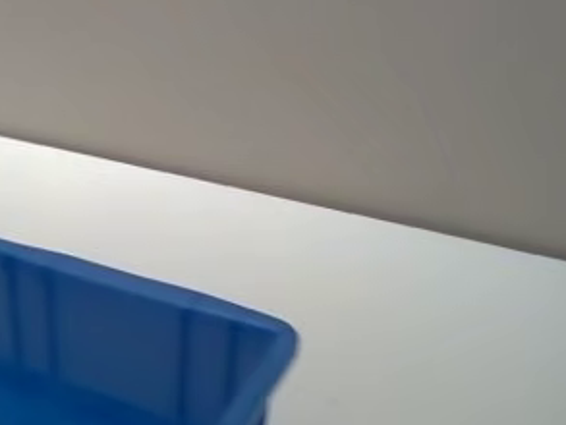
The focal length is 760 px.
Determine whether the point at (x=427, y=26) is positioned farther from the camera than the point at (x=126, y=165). no
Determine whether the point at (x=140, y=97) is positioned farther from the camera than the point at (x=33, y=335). yes
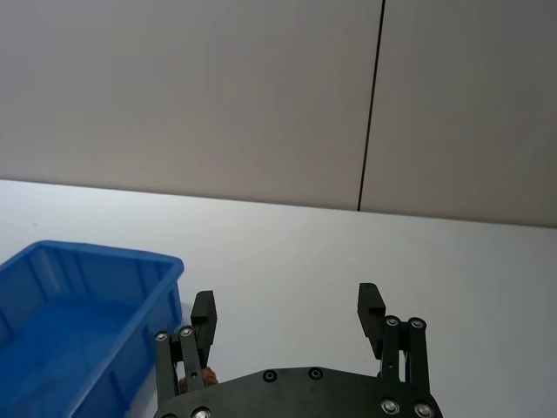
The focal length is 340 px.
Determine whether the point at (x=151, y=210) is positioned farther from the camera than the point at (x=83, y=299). yes
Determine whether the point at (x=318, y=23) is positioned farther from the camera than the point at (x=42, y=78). no
